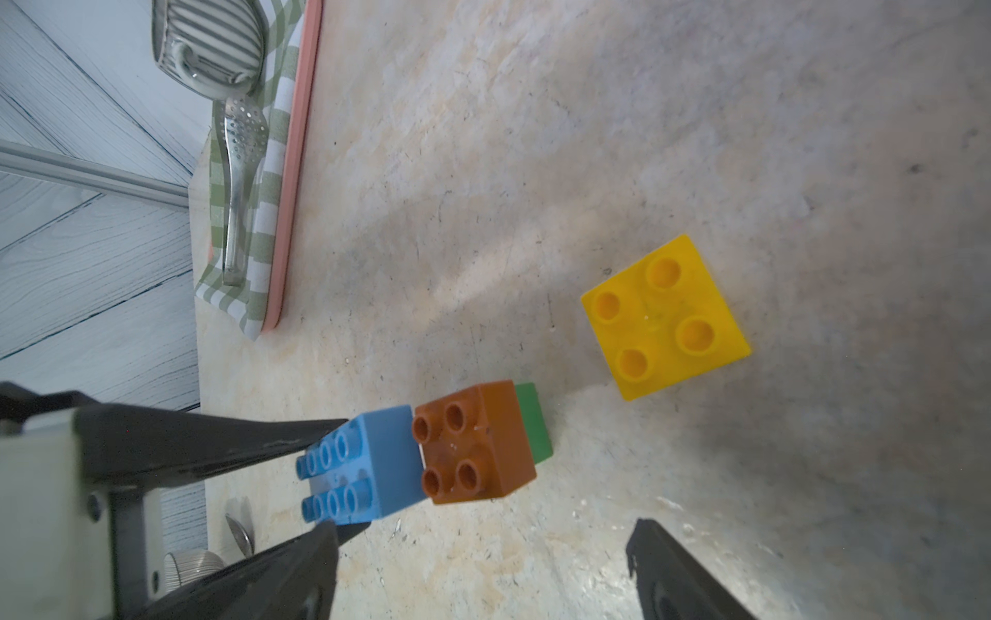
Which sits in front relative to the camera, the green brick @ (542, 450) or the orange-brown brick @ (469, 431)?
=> The closer one is the orange-brown brick.
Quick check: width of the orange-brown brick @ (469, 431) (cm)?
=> About 3.4 centimetres.
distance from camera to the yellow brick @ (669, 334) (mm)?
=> 87 millimetres from the camera.
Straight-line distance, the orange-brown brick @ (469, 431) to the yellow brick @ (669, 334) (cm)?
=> It's about 6.0 centimetres.
